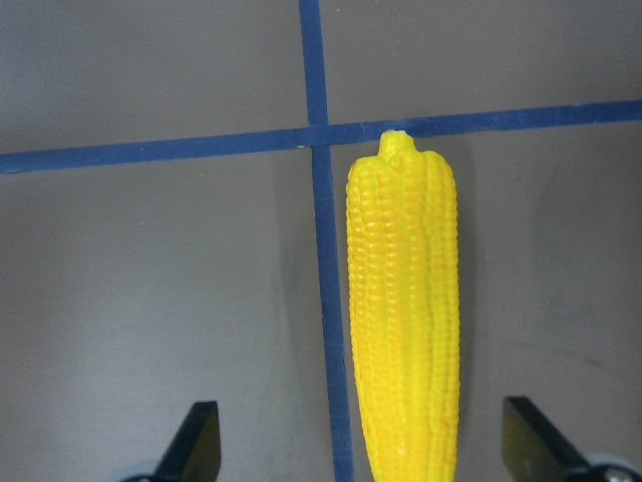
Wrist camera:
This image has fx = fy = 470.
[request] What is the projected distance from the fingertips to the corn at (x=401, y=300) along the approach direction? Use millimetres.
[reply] 33 millimetres
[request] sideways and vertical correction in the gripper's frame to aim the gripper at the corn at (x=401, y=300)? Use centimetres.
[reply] 2.0 centimetres right / 3.1 centimetres up
